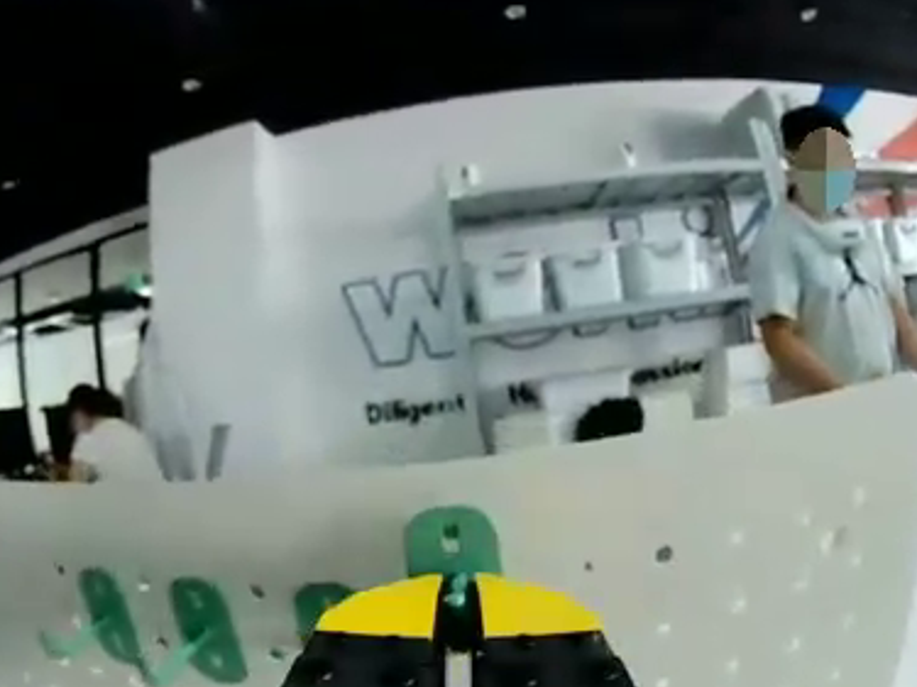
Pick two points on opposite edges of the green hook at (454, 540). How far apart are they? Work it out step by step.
Physical size ~ 2.4 cm
Edge pixels: (404, 540), (497, 540)
Size in pixels = 497 - 404 = 93 px
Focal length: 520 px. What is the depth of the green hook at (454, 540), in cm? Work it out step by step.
Depth = focal length * physical size / size in pixels = 520 * 2.4 / 93 = 13.4 cm
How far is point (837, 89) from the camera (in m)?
2.586
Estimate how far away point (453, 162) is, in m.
2.685
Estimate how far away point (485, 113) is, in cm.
267.6
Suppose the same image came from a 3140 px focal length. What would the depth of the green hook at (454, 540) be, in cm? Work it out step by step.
Depth = focal length * physical size / size in pixels = 3140 * 2.4 / 93 = 81.0 cm
